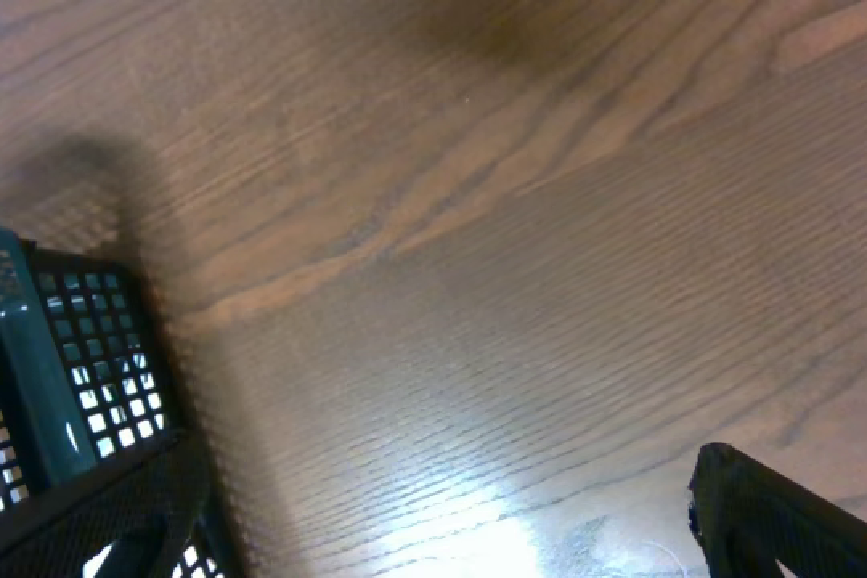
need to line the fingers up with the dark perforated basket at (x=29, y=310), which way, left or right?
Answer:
left
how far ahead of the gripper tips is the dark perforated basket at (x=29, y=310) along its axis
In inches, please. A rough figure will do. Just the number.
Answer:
5
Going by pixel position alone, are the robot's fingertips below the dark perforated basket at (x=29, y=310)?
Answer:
yes
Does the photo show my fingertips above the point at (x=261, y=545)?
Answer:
yes
